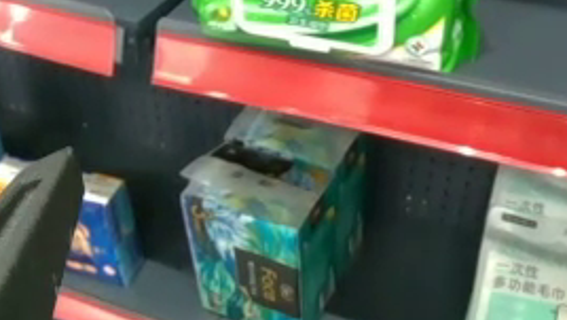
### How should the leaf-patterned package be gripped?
Grip it gently by its sides, because the packaging may crush or tear.

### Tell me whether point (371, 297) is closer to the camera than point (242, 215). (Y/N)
N

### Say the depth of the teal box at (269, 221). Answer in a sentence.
It's about 67.0 cm away.

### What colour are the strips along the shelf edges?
The shelf edge strips are red.

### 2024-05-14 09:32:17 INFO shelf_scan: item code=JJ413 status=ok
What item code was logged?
The logged item code was JJ413.

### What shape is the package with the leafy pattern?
It is a roughly rectangular box shape.

